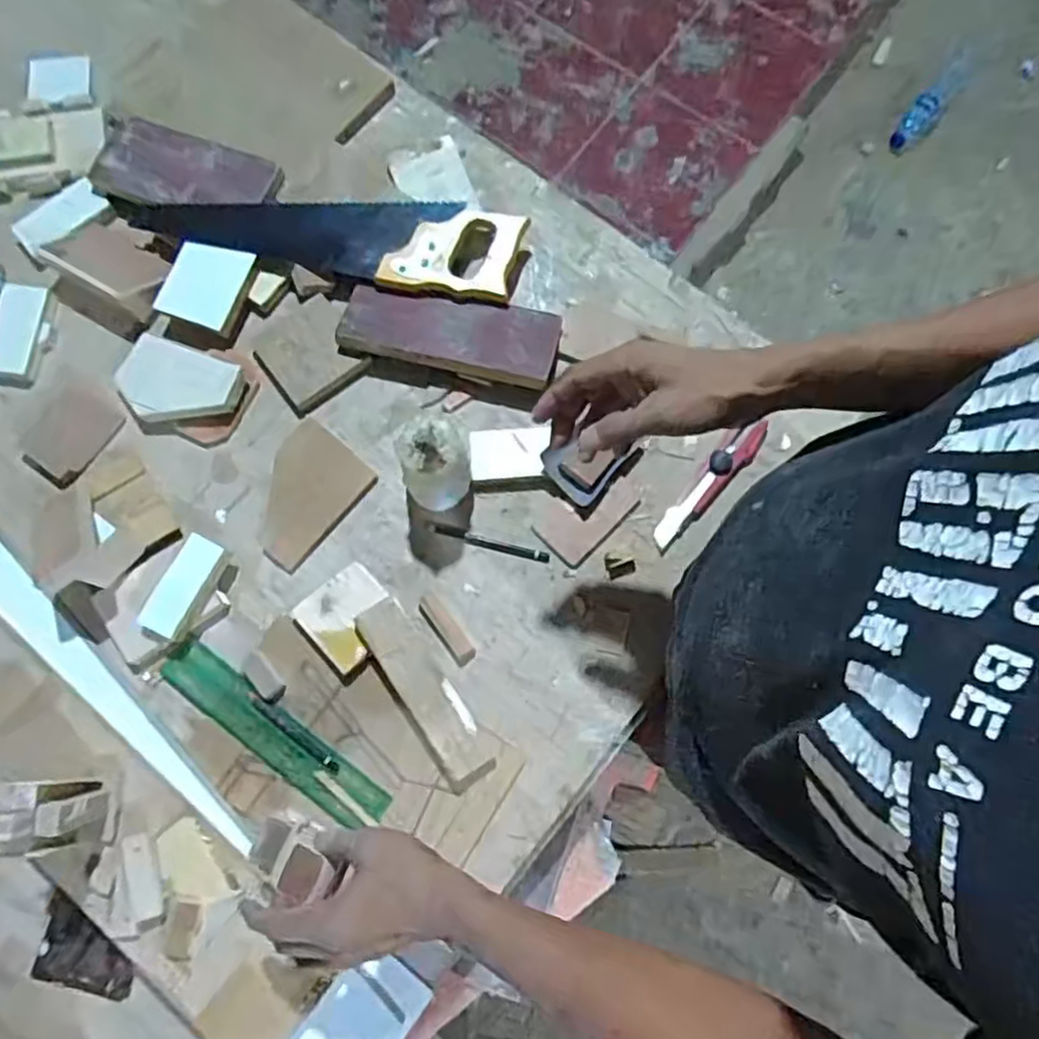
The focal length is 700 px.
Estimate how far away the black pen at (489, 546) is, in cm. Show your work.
Edge pixels: (429, 527), (549, 560)
Real size parallel to the image plane ~ 12.6 cm
Size in the image = sqrt((549 - 429)**2 + (560 - 527)**2) = 124 px
Distance from the camera = focal length * real size / size in the image = 700 * 12.6 / 124 = 71.1 cm
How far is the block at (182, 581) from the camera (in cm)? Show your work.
Edge pixels: (215, 543), (153, 638)
Real size parallel to the image plane ~ 10.9 cm
Size in the image = sqrt((215 - 153)**2 + (638 - 543)**2) = 113 px
Distance from the camera = focal length * real size / size in the image = 700 * 10.9 / 113 = 67.5 cm
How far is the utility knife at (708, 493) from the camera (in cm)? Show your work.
Edge pixels: (767, 420), (653, 542)
Real size parallel to the image plane ~ 16.9 cm
Size in the image = sqrt((767 - 653)**2 + (542 - 420)**2) = 167 px
Distance from the camera = focal length * real size / size in the image = 700 * 16.9 / 167 = 70.8 cm
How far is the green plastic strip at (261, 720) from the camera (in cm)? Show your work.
Edge pixels: (173, 653), (380, 820)
Real size parallel to the image plane ~ 25.1 cm
Size in the image = sqrt((380 - 173)**2 + (820 - 653)**2) = 266 px
Distance from the camera = focal length * real size / size in the image = 700 * 25.1 / 266 = 66.1 cm
